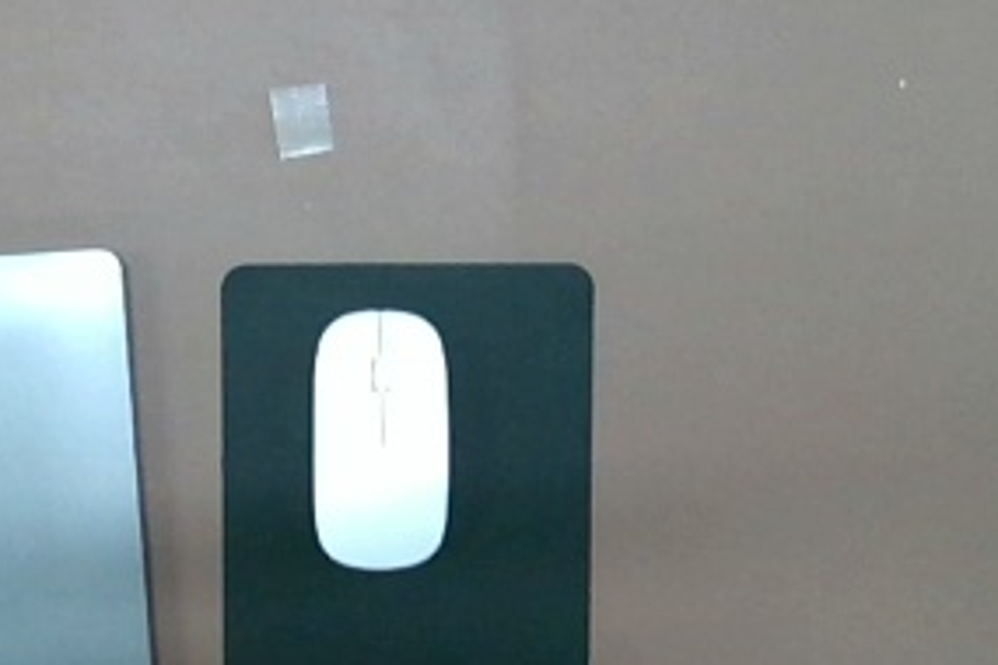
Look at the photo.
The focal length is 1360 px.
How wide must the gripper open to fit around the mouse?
6 centimeters
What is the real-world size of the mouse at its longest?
12 centimeters
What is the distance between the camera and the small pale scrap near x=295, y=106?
59 centimeters
